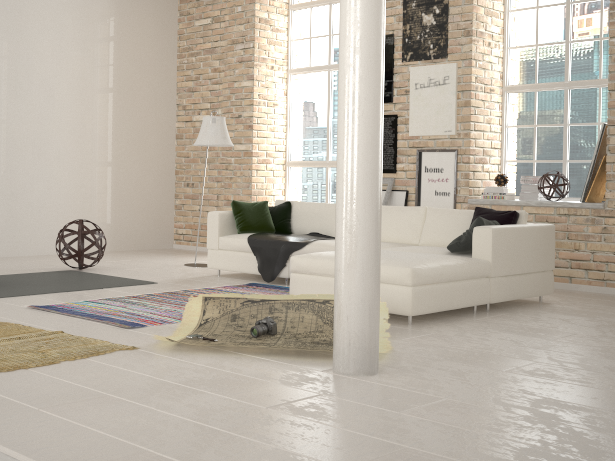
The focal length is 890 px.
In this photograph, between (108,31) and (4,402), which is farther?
(108,31)

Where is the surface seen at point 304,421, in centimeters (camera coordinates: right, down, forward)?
(-2, 80, 377)

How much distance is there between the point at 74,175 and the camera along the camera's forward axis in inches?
449

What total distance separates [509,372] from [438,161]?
17.0 ft

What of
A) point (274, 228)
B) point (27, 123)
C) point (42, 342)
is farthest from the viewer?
point (27, 123)

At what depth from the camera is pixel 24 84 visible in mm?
10750

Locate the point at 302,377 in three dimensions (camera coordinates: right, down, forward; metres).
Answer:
(-0.03, 0.75, 4.59)

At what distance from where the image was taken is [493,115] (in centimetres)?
993

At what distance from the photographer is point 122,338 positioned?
5523mm

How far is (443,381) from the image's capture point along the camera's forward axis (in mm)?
4631

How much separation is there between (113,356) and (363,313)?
4.68ft

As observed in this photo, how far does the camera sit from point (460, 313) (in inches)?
279

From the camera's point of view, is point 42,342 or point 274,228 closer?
point 42,342

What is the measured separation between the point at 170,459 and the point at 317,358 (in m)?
1.98

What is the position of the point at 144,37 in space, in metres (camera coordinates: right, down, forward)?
(-2.28, -2.70, 12.14)

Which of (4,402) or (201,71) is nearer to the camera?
(4,402)

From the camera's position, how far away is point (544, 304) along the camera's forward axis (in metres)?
7.79

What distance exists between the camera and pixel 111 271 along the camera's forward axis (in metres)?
9.40

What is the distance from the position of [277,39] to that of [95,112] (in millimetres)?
2650

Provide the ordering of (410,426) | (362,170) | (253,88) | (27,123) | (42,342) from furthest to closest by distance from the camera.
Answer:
(253,88) → (27,123) → (42,342) → (362,170) → (410,426)

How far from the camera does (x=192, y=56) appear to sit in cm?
1242

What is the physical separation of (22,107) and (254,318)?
19.9 ft

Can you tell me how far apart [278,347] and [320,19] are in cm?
743
